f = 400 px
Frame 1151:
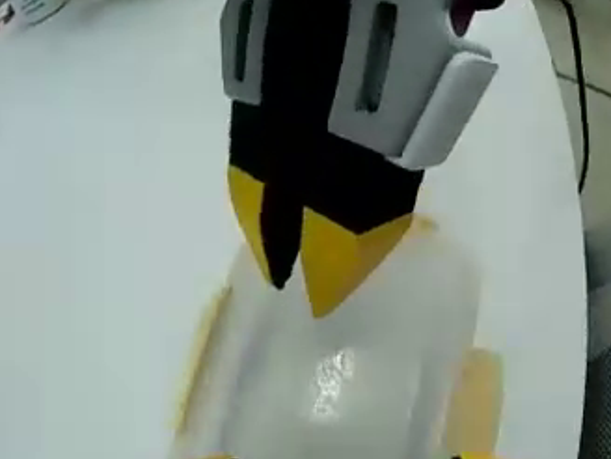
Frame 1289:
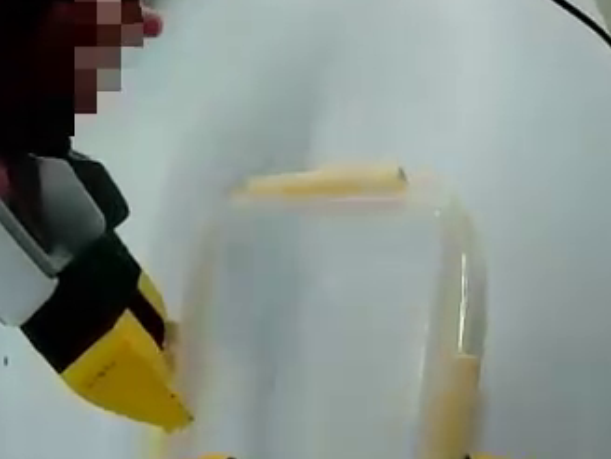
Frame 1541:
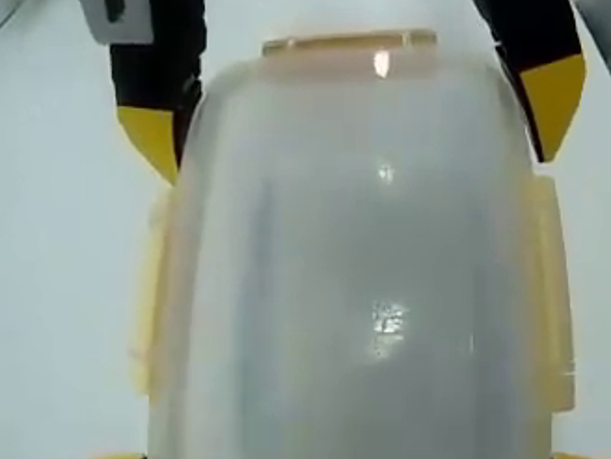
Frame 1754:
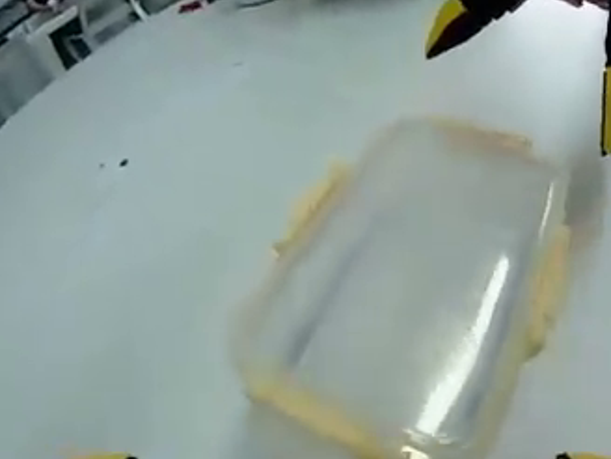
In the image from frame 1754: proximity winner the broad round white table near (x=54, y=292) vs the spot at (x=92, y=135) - The broad round white table near (x=54, y=292).
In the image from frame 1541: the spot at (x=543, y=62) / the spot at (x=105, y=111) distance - 282 mm.
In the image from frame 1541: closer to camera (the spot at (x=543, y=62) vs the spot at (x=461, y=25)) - The spot at (x=543, y=62).
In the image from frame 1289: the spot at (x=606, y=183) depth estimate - 161 mm.
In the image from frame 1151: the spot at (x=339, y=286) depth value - 113 mm.
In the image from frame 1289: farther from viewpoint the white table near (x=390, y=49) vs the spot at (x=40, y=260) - The white table near (x=390, y=49).
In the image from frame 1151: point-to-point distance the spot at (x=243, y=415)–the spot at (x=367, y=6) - 203 mm.
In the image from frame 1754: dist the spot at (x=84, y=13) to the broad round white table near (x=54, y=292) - 2998 mm.
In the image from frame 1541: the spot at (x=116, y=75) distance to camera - 107 mm.
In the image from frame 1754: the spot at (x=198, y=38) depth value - 635 mm.
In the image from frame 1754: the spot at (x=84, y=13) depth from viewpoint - 2290 mm.
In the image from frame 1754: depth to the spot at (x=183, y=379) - 215 mm.
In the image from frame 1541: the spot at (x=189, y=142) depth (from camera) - 133 mm.
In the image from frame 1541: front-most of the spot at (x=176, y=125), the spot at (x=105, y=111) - The spot at (x=176, y=125).
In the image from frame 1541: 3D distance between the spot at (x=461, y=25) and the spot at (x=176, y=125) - 193 mm.
